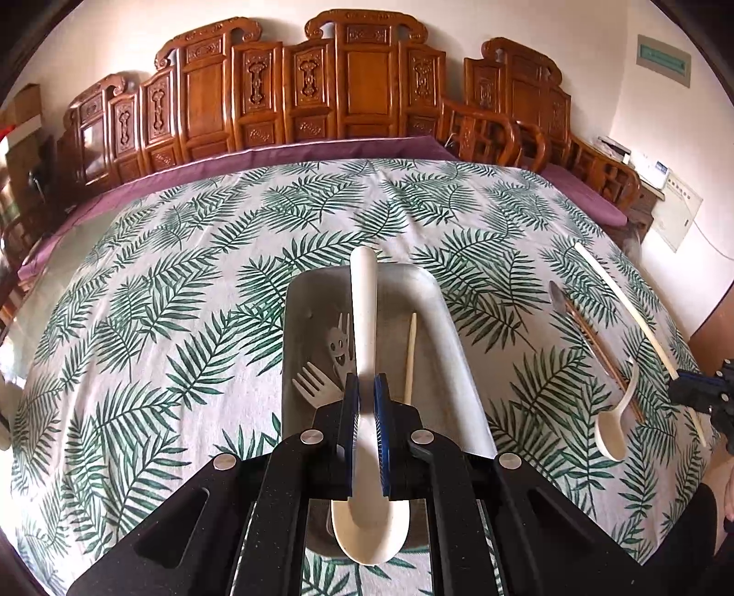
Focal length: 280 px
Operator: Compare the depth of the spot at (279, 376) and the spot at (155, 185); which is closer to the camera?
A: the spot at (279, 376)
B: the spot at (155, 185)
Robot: A
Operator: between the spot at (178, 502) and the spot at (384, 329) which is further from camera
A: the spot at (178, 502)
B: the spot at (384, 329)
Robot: B
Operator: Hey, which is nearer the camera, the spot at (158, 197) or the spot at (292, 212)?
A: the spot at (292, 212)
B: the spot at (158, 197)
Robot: A
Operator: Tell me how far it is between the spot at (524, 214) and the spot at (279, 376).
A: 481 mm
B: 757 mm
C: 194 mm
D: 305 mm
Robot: A
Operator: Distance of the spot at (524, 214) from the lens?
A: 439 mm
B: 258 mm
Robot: A
